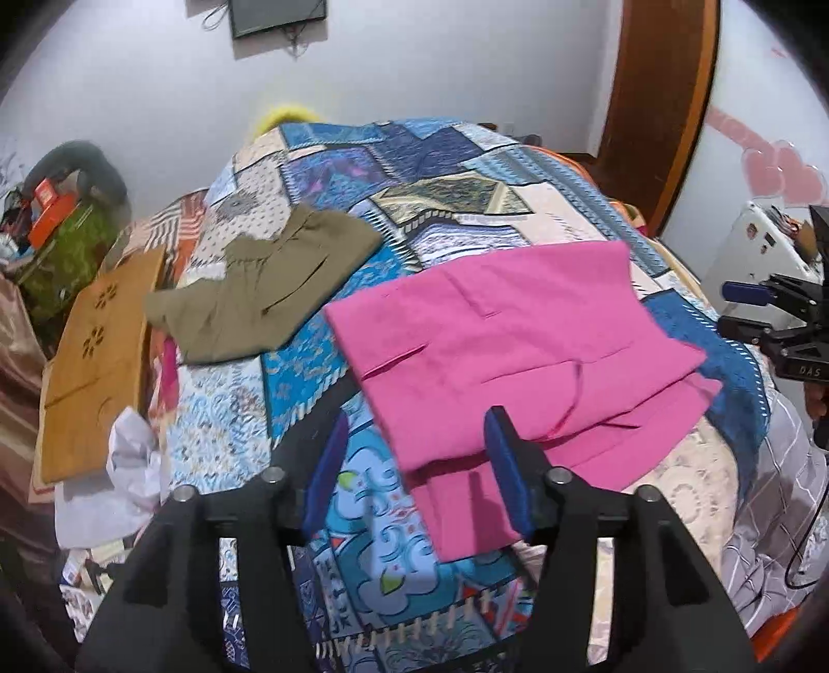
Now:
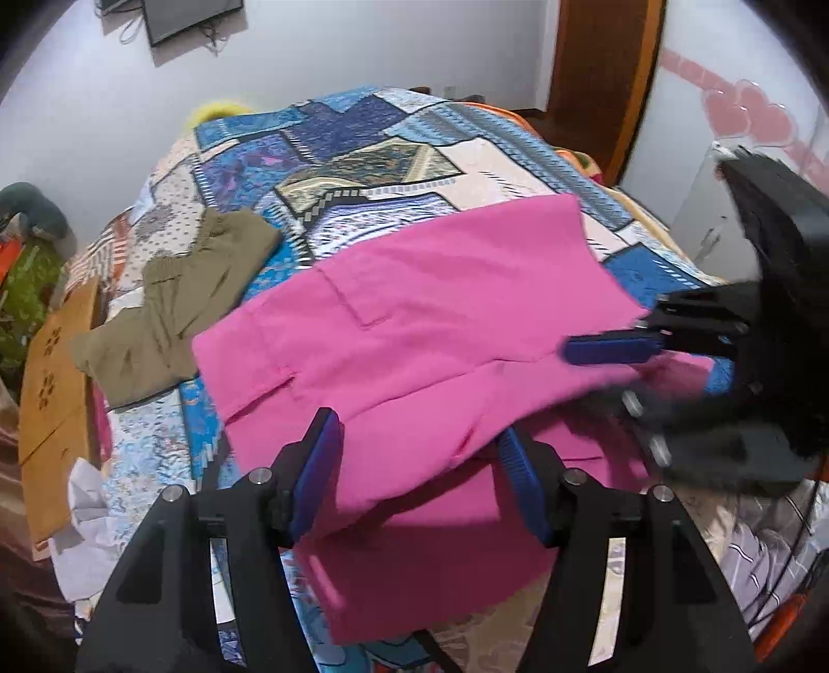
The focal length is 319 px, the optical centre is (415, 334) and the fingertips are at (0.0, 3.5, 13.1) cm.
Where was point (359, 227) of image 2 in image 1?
[456, 244]
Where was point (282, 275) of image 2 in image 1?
[386, 272]
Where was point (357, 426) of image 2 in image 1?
[482, 391]
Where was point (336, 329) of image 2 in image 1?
[459, 315]
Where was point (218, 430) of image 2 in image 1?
[319, 391]
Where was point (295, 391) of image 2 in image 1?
[427, 357]
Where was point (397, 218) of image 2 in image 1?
[485, 243]
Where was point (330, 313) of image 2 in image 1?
[454, 303]
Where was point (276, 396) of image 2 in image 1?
[411, 359]
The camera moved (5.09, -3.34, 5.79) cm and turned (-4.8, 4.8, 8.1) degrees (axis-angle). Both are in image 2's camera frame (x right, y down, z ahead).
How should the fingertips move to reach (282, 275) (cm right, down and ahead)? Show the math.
Same point in image 1: (386, 272)
Lens distortion: too large to triangulate
Estimated depth ≈ 26.4 cm
Right of the camera ≈ -11.9 cm
Down from the camera ≈ -5.3 cm
Offset = (right, down, depth) − fingertips = (-11.9, -5.3, 26.4) − (0.0, 3.5, 13.1) = (-11.9, -8.8, 13.3) cm
Is that point where the fingertips would close? no
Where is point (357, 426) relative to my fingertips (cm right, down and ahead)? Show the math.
Same point in image 1: (482, 391)
Lens distortion: small
Corrected for the turn = (482, 391) rotated by (4.8, -4.8, -8.1) degrees = (459, 355)
Disparity in x = 459 − 357 = 102 px
Pixels from centre = 459 − 415 = 44 px
Depth = (focal length × move right − pixels from centre × move ahead) / disparity = (319 × 5.09 − 44 × 5.79) / 102 = (1623.71 − 254.76) / 102 = 1368.95 / 102 = 13.4 cm
Right of the camera ≈ -2.5 cm
Down from the camera ≈ 4.0 cm
Offset = (right, down, depth) − fingertips = (-2.5, 4.0, 13.4) − (0.0, 3.5, 13.1) = (-2.5, 0.5, 0.3) cm
Is that point where the fingertips would close? maybe
